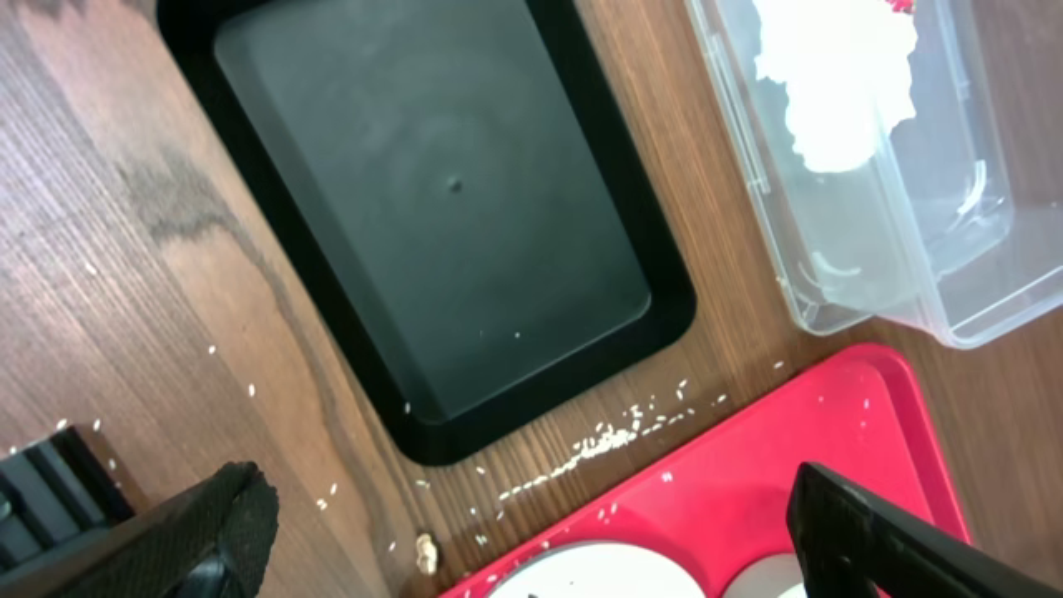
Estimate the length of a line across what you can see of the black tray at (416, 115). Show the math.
Actual size: about 20.7 cm
Edge pixels: (283, 245), (600, 70)
Size in pixels = sqrt((600 - 283)^2 + (245 - 70)^2) = 362 px
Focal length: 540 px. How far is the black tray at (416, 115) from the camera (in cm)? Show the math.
Distance = focal length * actual size / size in pixels = 540 * 20.7 / 362 = 30.9 cm
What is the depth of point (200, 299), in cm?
29.2
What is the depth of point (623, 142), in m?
0.326
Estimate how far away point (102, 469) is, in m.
0.291
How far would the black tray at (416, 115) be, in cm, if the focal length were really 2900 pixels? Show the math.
Distance = focal length * actual size / size in pixels = 2900 * 20.7 / 362 = 165.8 cm
